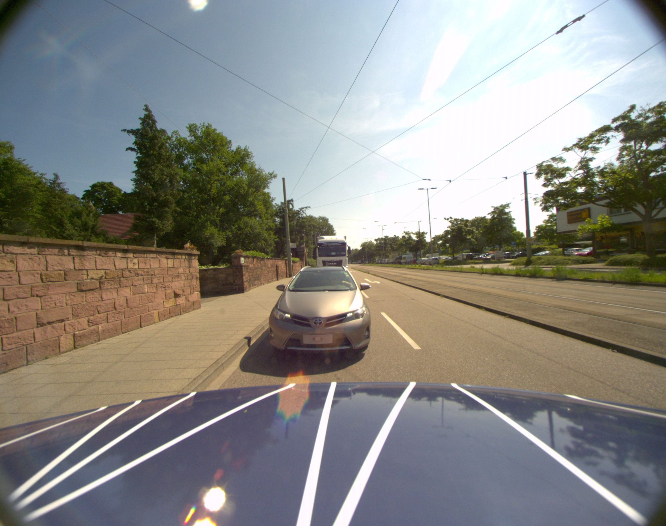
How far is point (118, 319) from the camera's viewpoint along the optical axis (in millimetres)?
5020

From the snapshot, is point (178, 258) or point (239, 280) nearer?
point (178, 258)

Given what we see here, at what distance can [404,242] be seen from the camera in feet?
242

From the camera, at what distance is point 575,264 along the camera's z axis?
2098cm

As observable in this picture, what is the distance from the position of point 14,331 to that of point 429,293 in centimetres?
1180

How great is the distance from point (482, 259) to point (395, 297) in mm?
45104

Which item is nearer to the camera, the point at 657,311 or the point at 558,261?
the point at 657,311

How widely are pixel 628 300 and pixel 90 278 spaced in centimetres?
1395

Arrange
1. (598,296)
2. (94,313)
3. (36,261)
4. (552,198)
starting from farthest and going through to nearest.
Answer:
(552,198), (598,296), (94,313), (36,261)

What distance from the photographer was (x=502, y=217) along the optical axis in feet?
130

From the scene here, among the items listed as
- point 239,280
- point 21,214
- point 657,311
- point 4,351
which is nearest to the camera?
point 4,351

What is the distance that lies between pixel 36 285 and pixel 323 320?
15.0ft

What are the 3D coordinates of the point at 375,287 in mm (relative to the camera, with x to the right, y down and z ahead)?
(2637, 1372, 14890)

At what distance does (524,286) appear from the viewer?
11.2 metres

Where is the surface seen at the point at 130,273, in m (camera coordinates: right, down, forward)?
(-4.69, 0.17, 5.37)

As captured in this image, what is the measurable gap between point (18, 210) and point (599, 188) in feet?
191

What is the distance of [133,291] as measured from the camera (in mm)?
5448

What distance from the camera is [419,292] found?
38.8ft

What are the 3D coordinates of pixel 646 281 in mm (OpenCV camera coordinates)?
(11461, 576, 8575)

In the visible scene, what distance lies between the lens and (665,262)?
48.8 feet

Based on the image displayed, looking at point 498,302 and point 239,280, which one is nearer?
point 498,302

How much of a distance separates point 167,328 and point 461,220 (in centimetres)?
4695

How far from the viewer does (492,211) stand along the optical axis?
41.0 meters
